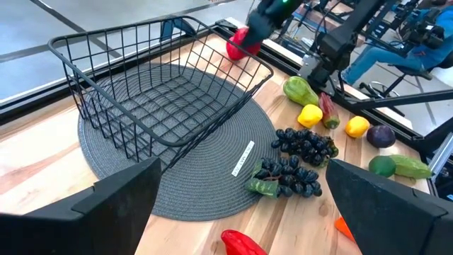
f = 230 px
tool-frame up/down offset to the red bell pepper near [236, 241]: Down by 7 inches.
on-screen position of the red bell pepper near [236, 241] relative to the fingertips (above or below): Below.
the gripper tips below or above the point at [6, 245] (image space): Above.
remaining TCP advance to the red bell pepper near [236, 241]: 5 inches.
